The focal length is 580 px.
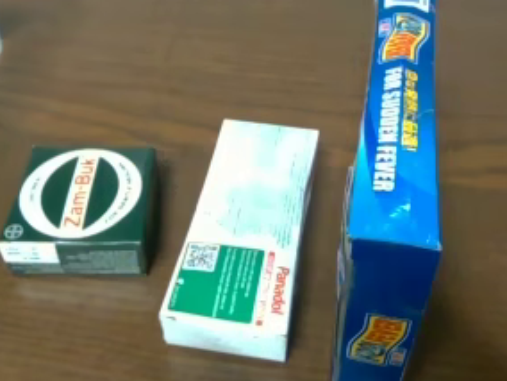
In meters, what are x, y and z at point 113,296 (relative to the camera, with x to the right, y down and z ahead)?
(-0.063, 0.048, 0.261)

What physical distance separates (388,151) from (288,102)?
190 millimetres

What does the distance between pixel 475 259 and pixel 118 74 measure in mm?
243

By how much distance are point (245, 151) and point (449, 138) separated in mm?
128

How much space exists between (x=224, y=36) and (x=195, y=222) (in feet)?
0.641

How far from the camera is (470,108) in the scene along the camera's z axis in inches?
14.08

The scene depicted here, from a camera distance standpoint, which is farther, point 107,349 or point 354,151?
point 354,151

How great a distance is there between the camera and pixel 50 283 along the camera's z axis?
0.265m

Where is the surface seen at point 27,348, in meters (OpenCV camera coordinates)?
(-0.095, 0.066, 0.243)

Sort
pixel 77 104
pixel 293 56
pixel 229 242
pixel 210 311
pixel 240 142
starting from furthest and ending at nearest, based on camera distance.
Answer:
pixel 293 56 > pixel 77 104 > pixel 240 142 > pixel 229 242 > pixel 210 311

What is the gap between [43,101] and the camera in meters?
0.355

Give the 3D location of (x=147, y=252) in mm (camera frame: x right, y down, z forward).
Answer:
(-48, 28, 262)

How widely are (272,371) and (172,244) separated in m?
0.081

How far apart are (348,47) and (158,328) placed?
24.4 cm

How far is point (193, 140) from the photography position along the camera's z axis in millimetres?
333

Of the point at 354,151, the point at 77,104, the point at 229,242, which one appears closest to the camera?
the point at 229,242

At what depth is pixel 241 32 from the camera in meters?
0.412

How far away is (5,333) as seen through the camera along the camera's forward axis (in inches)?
9.73

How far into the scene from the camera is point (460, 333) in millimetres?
250

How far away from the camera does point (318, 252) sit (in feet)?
0.915

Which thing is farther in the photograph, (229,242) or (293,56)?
(293,56)

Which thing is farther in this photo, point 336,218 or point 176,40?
point 176,40

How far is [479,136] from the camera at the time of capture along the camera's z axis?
33.9 centimetres
